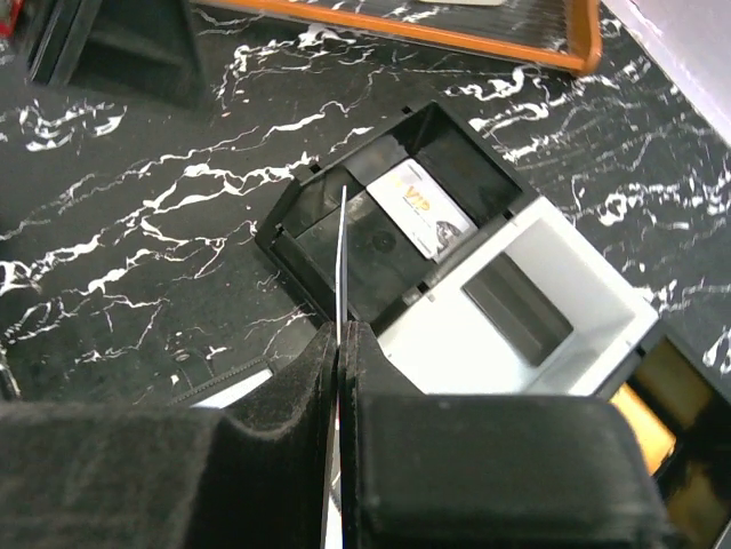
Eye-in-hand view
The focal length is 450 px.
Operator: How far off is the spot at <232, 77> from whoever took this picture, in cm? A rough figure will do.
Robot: 43 centimeters
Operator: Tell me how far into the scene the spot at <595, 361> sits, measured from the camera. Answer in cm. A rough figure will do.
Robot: 30 centimeters
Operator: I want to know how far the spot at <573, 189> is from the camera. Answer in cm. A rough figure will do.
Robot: 44 centimeters
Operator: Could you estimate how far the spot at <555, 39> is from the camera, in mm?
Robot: 501 millimeters
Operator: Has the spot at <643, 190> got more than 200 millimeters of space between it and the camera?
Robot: Yes
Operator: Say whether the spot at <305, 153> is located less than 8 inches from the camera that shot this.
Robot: No
